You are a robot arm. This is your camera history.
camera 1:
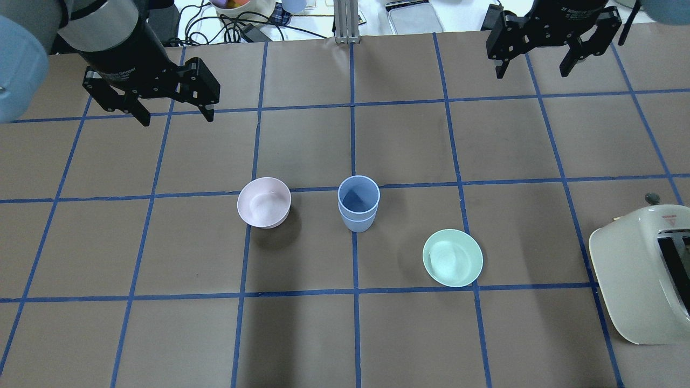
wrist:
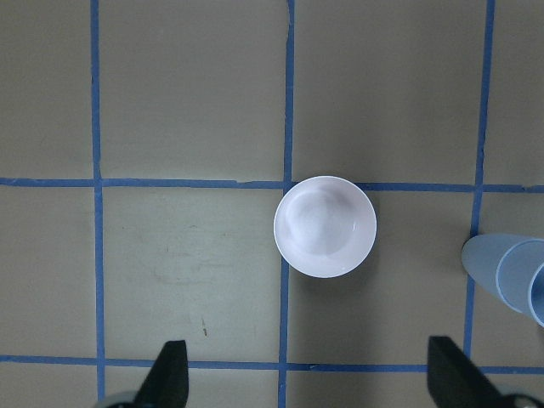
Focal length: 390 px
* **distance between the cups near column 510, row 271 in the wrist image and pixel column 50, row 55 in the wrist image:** 57.4 cm
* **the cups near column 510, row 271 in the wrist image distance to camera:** 38.2 cm
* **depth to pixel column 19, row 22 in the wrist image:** 48.3 cm
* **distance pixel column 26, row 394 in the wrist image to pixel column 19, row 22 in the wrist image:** 48.2 cm
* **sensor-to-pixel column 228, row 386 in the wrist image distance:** 52.1 cm
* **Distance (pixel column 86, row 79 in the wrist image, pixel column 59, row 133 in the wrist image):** 7.6 cm
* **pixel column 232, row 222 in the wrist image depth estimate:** 50.2 cm
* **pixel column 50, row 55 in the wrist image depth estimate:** 48.6 cm
